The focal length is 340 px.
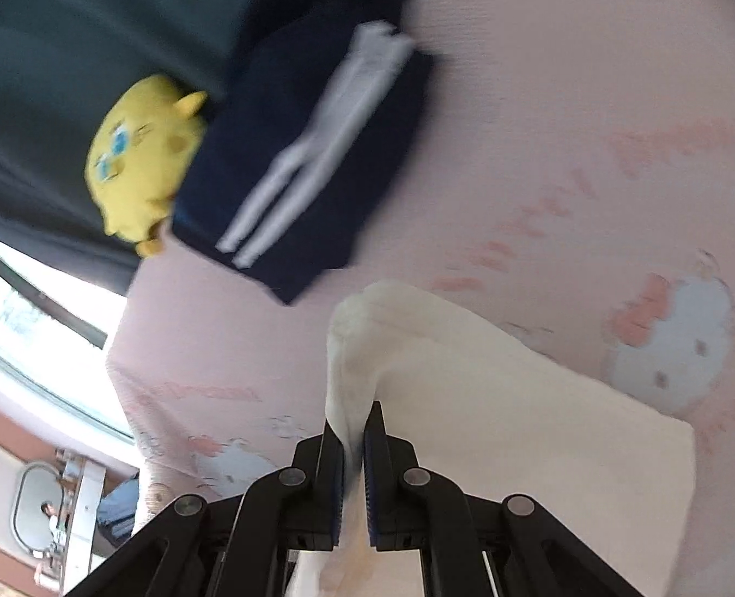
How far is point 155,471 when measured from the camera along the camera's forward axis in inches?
16.19

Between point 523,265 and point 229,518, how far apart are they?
241 millimetres

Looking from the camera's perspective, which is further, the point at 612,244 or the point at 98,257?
the point at 98,257

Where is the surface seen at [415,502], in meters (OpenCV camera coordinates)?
(0.012, 0.048, 0.069)

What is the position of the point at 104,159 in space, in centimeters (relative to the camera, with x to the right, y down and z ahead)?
(-27.4, -15.3, 25.0)

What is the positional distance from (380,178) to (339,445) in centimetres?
16.4

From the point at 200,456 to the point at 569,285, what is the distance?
1.863 ft

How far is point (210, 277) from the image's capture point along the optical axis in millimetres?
328

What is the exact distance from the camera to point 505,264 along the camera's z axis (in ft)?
0.777

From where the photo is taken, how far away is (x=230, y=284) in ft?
1.076

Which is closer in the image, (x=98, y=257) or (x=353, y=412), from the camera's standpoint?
(x=353, y=412)

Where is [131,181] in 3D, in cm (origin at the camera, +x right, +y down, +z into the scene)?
(-23.1, -12.1, 25.6)

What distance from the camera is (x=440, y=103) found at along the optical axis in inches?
7.43

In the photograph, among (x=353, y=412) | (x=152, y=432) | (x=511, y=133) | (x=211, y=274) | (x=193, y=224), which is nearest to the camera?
(x=353, y=412)

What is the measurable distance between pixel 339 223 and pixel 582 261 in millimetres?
186

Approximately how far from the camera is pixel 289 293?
0.929ft

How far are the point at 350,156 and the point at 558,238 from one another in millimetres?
158

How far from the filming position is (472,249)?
0.238 meters

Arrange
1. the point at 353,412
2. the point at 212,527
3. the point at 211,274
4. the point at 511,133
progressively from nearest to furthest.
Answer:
the point at 212,527, the point at 353,412, the point at 511,133, the point at 211,274

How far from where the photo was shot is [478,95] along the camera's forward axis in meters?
0.184

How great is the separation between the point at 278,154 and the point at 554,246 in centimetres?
20.3

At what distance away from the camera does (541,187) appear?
20.4cm

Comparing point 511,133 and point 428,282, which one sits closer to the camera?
point 511,133
